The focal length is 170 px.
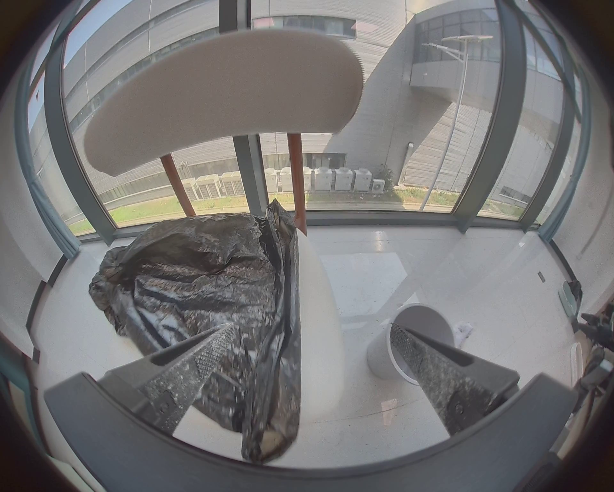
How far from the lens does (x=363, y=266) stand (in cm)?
77.3

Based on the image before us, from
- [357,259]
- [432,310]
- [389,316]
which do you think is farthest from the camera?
[357,259]

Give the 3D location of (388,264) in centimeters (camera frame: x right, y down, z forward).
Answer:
(41.6, 8.7, 79.2)

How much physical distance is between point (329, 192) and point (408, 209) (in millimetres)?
595

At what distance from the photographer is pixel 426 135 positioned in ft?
2.149

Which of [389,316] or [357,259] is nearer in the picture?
[389,316]

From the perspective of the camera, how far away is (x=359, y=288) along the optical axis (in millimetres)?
692

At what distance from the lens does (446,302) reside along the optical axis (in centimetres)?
63.8

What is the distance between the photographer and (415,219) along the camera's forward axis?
38.90 inches

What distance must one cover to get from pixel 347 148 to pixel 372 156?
0.141 metres

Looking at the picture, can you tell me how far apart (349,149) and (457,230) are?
1.107 meters

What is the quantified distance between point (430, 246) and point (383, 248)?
1.171 ft

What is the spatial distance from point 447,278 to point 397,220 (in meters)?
0.459

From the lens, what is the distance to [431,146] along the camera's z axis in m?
0.701

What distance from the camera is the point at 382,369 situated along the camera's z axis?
0.385 metres

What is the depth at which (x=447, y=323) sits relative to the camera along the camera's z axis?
0.354 metres

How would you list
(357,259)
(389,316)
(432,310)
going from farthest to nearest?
(357,259) > (389,316) > (432,310)

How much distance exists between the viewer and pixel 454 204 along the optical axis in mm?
960

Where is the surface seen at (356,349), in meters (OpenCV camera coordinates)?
(0.177, 0.364, 0.519)

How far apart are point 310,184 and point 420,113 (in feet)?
2.236

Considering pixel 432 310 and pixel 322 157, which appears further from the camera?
pixel 322 157

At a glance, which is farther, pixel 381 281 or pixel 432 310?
pixel 381 281

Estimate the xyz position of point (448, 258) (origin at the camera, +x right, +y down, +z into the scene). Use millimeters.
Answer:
(885, 70, 837)
